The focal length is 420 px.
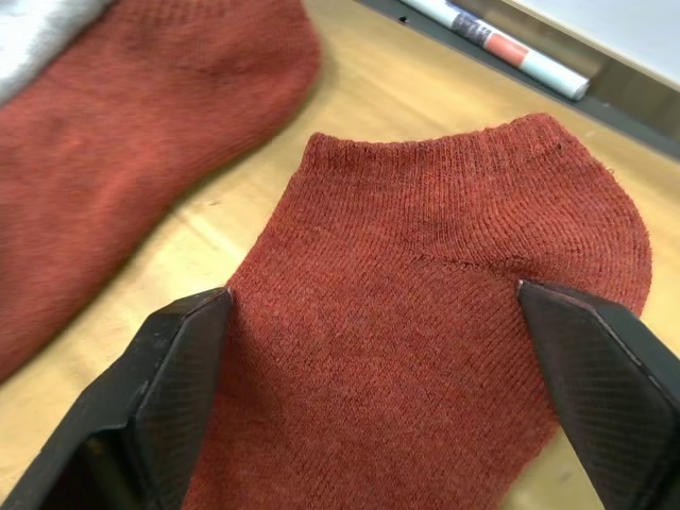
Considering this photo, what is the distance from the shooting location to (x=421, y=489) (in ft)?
0.29

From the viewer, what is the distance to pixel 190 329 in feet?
0.25

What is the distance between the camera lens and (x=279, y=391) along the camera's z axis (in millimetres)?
96

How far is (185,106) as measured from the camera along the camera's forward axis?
5.16 inches

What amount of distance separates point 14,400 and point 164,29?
0.385 feet

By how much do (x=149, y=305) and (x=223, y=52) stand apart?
0.08m

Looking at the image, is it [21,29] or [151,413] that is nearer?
[151,413]

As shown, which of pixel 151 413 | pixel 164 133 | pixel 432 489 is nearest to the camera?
pixel 151 413

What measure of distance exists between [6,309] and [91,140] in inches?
2.08

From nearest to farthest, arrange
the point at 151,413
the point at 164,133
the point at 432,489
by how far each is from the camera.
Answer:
the point at 151,413, the point at 432,489, the point at 164,133

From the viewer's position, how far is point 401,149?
120 mm

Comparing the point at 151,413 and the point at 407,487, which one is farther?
the point at 407,487

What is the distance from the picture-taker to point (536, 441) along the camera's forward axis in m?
0.09

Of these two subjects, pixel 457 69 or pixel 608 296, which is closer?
pixel 608 296

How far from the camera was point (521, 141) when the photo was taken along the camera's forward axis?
119mm

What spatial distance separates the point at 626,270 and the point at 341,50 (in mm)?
120

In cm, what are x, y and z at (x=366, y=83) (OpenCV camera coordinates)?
(0.9, -6.1, 15.0)

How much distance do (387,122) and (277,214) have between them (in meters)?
0.05

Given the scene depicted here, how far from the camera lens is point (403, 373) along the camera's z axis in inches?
3.74

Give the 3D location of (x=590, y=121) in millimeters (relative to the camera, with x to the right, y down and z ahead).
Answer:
(88, -46, 144)

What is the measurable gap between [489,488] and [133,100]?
0.14 meters

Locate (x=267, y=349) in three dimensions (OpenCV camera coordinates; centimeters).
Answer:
(-1.8, 2.3, 10.0)

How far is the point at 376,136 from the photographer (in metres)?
0.14
